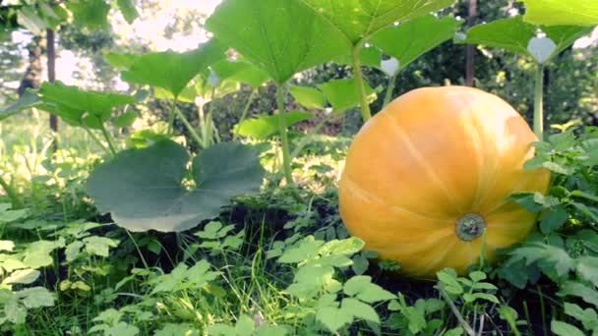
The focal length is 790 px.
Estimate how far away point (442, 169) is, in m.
1.249
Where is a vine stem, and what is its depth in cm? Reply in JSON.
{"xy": [284, 136], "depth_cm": 164.6}
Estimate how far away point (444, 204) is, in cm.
126.1
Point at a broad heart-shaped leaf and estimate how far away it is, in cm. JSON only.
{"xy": [162, 188], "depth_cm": 153.5}
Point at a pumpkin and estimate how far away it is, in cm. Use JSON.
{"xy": [440, 179], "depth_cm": 124.8}
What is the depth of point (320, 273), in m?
1.079
